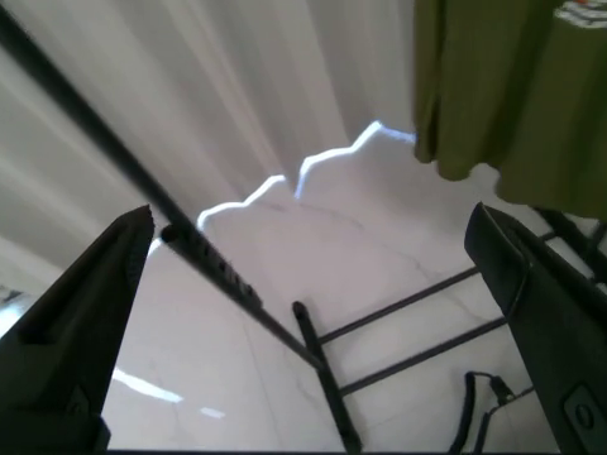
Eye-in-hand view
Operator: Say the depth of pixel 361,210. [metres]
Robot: 1.29m
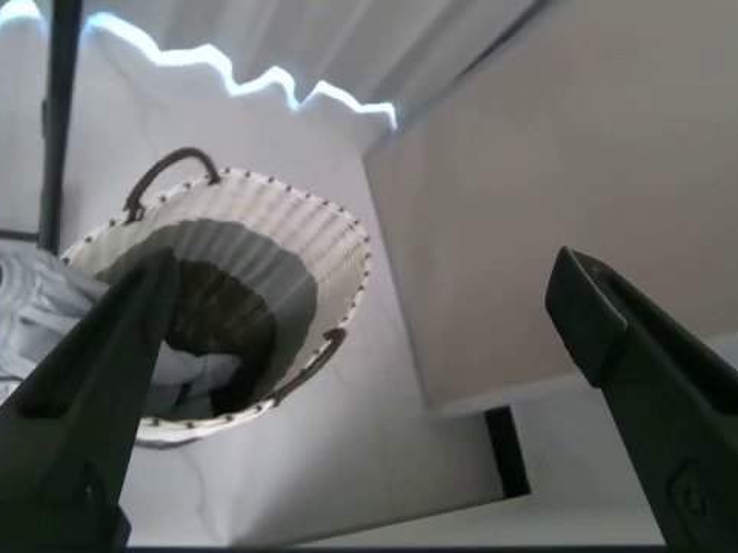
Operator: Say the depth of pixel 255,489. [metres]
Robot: 0.99m
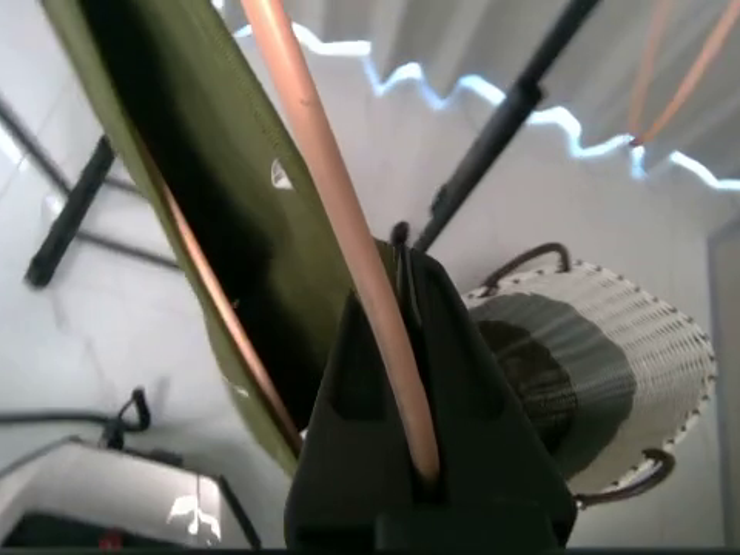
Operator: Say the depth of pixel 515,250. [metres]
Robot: 1.27m
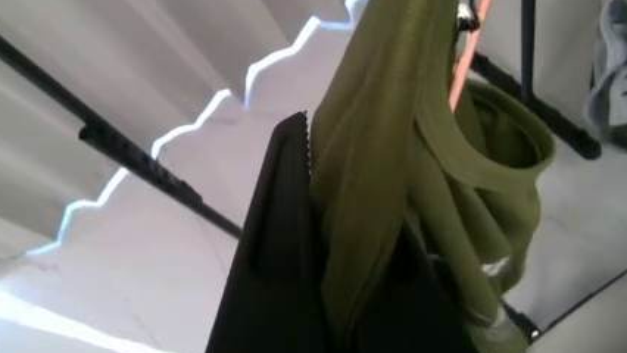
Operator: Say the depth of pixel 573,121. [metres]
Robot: 1.16m
